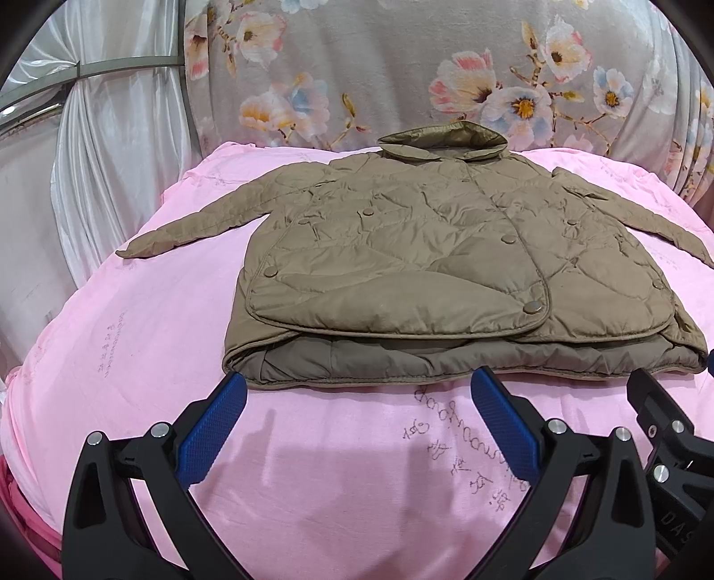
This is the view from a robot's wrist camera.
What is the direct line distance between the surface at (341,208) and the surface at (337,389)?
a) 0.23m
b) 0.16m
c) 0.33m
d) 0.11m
a) 0.23m
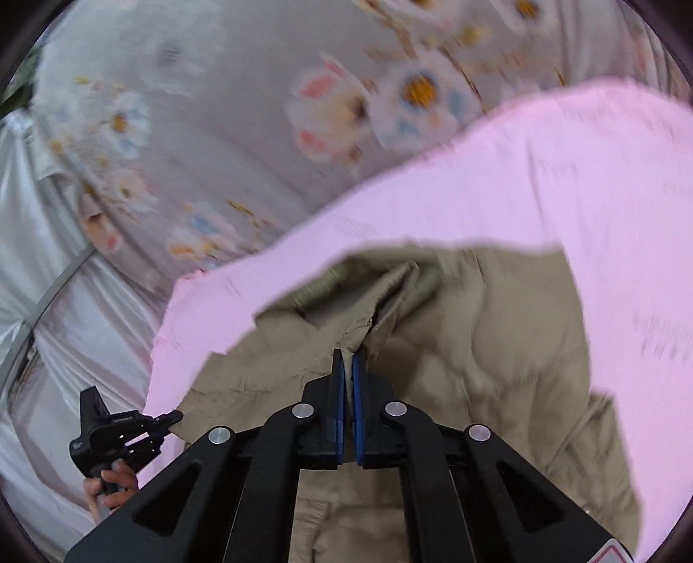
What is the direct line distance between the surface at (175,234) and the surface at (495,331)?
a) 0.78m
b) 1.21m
a) 0.78m
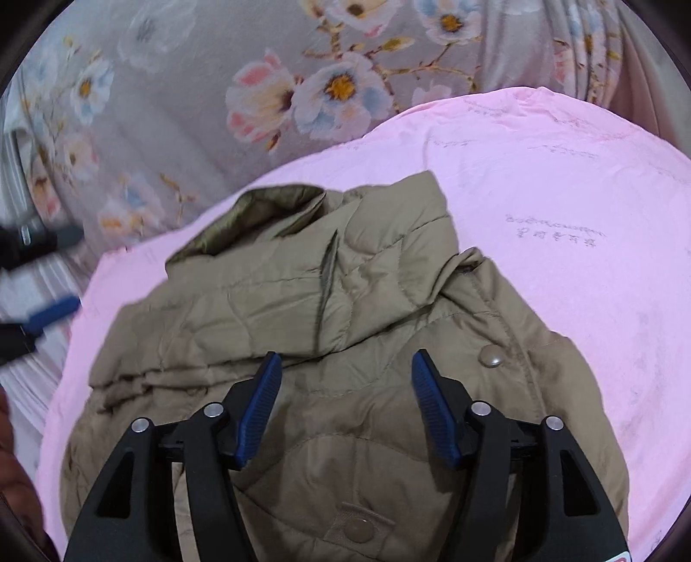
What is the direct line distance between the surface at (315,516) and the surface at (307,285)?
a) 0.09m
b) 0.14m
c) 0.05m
b) 0.14m
